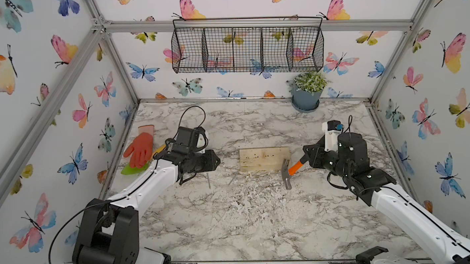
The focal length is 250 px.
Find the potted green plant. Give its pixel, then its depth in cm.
(309, 87), 109.1 cm
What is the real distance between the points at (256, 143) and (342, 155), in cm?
48.1
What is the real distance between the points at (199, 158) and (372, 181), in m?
0.471
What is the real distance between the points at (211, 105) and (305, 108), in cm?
45.1
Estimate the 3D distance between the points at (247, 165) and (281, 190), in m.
0.160
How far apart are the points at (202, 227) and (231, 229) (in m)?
0.101
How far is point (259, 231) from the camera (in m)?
0.846
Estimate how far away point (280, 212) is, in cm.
88.5
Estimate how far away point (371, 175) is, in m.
0.591
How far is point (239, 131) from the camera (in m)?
1.117
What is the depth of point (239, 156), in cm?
99.4
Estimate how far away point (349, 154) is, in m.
0.622
